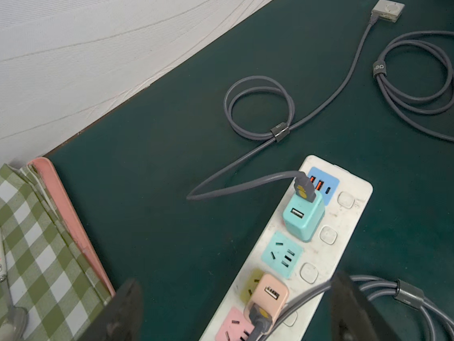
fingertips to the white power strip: 8 inches
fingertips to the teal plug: 7 inches
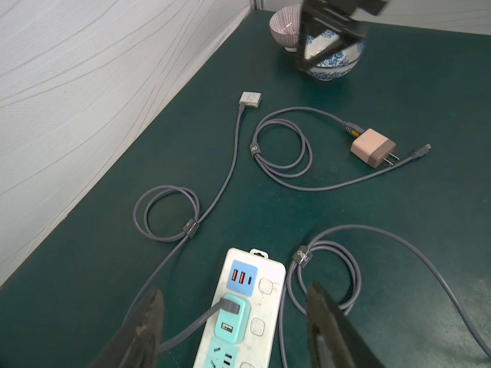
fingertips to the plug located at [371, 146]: 14 inches
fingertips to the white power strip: 9 inches
